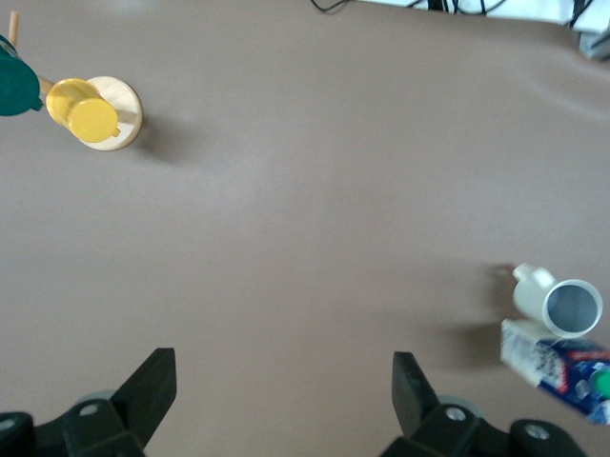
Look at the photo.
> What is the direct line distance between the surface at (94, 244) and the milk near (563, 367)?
Straight line: 77.5 centimeters.
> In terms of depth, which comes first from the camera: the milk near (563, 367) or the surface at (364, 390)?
Closer: the milk near (563, 367)
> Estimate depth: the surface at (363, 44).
Roughly 63.2 centimeters.
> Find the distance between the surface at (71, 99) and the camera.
Close to 50.4 centimeters.
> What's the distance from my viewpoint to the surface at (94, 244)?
67.9 centimeters.
